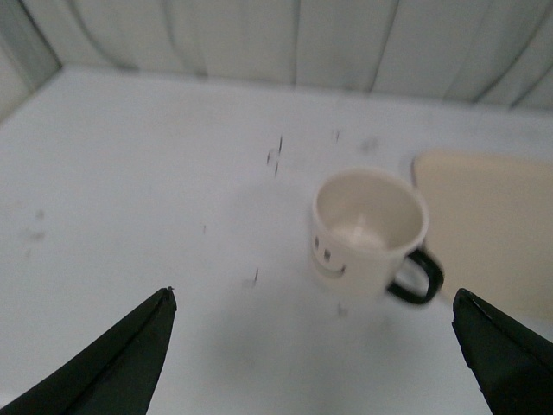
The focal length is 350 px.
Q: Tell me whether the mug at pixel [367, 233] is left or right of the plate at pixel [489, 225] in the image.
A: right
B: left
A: B: left
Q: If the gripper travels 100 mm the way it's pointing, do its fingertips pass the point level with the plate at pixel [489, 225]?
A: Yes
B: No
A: B: No
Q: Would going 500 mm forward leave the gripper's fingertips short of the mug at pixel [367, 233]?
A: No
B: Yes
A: A: No
